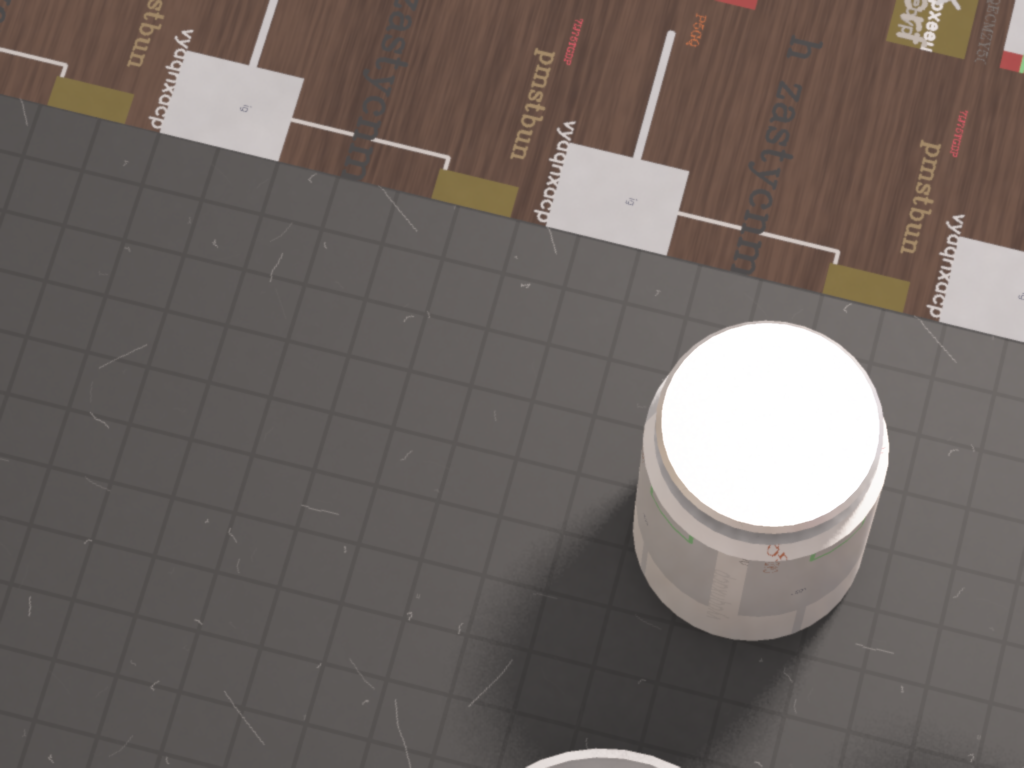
**Question:** How long would a straight line from the jar @ [759, 480] to the spot at pixel [566, 765] be? (Unit: meters)
**Answer:** Close to 0.13 m.

**Question:** Work out which of the spot at pixel [854, 288] and the jar @ [759, 480] is closer to the camera.
**Answer:** The jar @ [759, 480] is closer.

**Question:** Can you tell how far the spot at pixel [566, 765] is from the camera? (Unit: meters)
**Answer:** About 1.30 m.

**Question:** Roughly how far is the spot at pixel [653, 493] from the spot at pixel [402, 257] in the actual scene? (Unit: meters)
**Answer:** It comes to 0.17 m.

**Question:** I'm wondering how far the spot at pixel [854, 288] is from the spot at pixel [660, 761]. (Unit: meters)
**Answer:** Estimated: 0.99 m.

